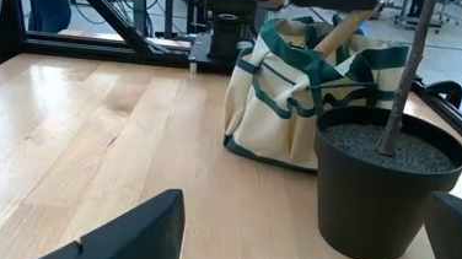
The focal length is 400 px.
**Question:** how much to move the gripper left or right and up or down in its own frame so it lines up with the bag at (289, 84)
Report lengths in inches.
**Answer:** It's 0.2 inches right and 1.0 inches down.

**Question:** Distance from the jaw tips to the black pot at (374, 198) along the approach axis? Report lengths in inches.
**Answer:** Around 6.2 inches forward.

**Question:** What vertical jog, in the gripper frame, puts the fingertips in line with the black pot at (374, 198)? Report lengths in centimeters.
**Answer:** Move 8.3 centimeters down.

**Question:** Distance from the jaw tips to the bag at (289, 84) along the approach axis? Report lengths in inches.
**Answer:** Around 10.9 inches forward.

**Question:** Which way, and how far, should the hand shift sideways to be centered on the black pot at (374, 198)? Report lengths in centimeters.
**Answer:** Should be 6.2 centimeters right.

